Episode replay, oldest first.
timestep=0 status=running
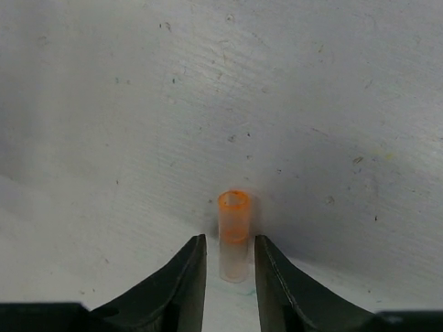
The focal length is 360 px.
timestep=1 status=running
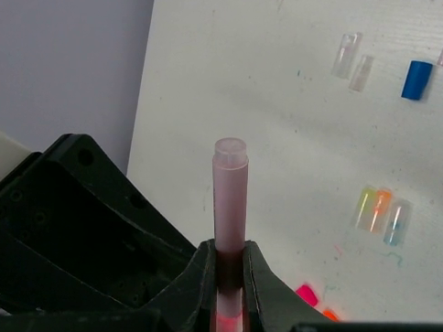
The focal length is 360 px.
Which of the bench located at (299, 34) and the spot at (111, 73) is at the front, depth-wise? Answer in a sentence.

Of the bench located at (299, 34) and the spot at (111, 73), the camera is closer to the bench located at (299, 34).

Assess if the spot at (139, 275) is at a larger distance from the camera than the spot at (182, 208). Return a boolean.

false

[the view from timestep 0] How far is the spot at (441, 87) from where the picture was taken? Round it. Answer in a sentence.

The distance from the camera to the spot at (441, 87) is 10 centimetres.

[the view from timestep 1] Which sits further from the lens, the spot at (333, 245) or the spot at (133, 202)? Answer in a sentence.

Of the spot at (133, 202) and the spot at (333, 245), the one with the larger depth is the spot at (333, 245).

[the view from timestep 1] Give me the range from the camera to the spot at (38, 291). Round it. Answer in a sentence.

Judging by eye, the spot at (38, 291) is 14 centimetres from the camera.

